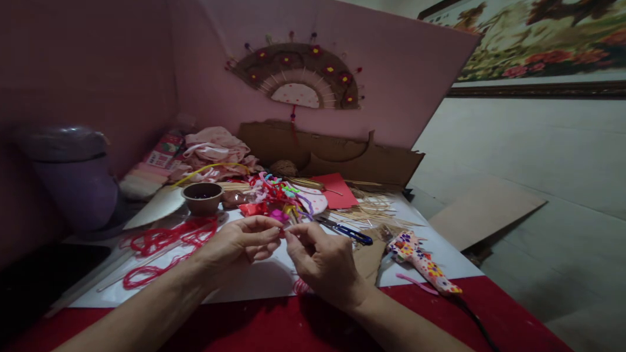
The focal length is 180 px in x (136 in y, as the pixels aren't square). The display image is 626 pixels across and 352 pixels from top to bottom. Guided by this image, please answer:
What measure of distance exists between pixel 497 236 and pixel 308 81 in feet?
5.272

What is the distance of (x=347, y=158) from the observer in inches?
24.36

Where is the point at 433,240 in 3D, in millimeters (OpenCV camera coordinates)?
(264, 187, 448)

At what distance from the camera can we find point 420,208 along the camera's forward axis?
5.611 feet

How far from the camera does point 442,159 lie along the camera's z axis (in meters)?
1.491

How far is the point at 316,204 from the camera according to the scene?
0.444 meters

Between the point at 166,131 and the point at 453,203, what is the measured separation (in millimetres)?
1771

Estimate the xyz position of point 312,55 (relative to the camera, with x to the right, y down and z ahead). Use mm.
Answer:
(-2, -404, 432)

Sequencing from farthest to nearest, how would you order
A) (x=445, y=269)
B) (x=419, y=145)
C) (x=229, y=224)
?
(x=419, y=145)
(x=445, y=269)
(x=229, y=224)

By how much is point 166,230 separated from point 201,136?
0.298 metres

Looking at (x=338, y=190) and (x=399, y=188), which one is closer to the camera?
(x=338, y=190)

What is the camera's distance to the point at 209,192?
380 millimetres

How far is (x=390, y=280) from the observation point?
329 millimetres

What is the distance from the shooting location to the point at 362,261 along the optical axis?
13.05 inches

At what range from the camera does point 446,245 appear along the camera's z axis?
446 mm

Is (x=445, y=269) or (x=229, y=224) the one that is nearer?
(x=229, y=224)

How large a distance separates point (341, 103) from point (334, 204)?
15.38 inches

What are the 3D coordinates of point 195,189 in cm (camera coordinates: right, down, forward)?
(-25.0, 3.9, 37.2)

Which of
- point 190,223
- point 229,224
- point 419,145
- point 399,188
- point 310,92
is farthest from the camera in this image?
point 419,145

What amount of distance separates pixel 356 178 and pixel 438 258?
0.339 metres

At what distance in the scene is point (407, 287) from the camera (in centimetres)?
32.8

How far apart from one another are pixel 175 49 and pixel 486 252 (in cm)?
195.8

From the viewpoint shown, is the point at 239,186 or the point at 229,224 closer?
the point at 229,224
